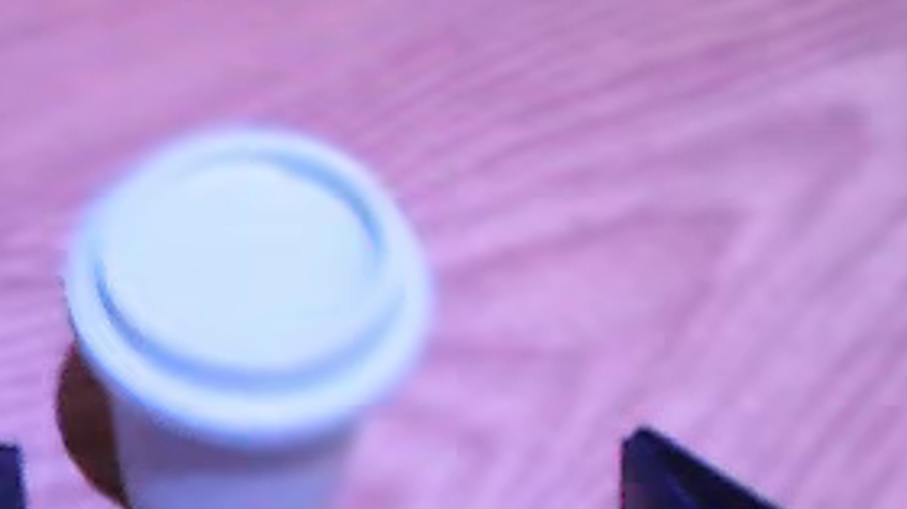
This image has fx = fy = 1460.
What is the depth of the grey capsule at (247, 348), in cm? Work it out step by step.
Physical size ≈ 3.5 cm
Edge pixels: (69, 240), (365, 420)
Apparent size = sqrt((365 - 69)^2 + (420 - 240)^2) = 346 px
Depth = focal length * physical size / apparent size = 1460 * 3.5 / 346 = 14.8 cm
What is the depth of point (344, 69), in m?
0.230
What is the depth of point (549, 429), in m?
0.182
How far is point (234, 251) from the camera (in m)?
0.145
